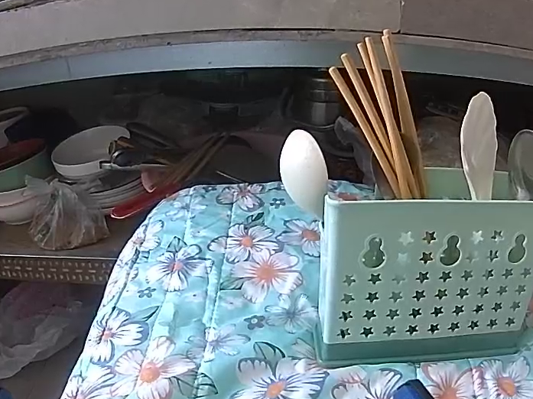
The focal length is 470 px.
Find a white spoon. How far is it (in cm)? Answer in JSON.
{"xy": [302, 171], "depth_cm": 32.1}
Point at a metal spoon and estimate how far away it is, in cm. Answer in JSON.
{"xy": [528, 163], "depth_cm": 29.5}
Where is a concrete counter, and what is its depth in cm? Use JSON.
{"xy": [202, 3], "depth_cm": 41.4}
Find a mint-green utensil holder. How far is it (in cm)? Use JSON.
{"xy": [431, 282], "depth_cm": 31.5}
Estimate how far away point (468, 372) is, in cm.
32.6
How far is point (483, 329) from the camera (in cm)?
33.5
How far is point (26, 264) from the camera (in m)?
0.783
